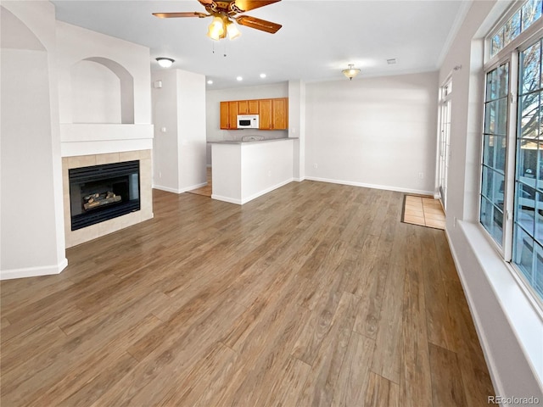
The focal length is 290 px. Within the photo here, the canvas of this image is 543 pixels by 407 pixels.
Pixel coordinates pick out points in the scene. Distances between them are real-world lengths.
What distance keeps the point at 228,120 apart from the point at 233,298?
709cm

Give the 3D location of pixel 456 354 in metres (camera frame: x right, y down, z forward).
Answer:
(1.21, 0.98, 1.92)

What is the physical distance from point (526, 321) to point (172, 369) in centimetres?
195

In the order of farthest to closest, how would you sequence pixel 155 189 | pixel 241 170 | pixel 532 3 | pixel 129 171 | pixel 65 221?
pixel 155 189 → pixel 241 170 → pixel 129 171 → pixel 65 221 → pixel 532 3

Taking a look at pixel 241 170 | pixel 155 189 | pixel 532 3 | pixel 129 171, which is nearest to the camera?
pixel 532 3

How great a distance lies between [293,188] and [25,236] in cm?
513

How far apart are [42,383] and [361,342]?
199cm

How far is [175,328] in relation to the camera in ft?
7.18

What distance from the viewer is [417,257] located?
3.41 metres

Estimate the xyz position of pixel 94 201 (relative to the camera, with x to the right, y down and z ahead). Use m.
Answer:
(-2.46, -0.03, 4.09)

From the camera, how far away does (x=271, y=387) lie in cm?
168

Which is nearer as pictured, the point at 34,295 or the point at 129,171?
the point at 34,295

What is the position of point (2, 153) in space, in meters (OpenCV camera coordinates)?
(-2.51, -0.46, 2.74)

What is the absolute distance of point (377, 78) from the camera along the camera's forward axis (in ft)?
22.2

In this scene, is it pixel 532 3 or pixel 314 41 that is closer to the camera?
pixel 532 3

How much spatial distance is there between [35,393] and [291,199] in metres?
4.87

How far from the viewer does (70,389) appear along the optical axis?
167cm

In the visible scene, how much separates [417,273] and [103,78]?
15.8ft

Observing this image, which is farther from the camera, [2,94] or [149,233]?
[149,233]

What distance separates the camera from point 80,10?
10.4ft

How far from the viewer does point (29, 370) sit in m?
1.80

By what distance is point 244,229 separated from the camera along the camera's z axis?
4359 millimetres

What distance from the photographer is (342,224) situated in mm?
4562
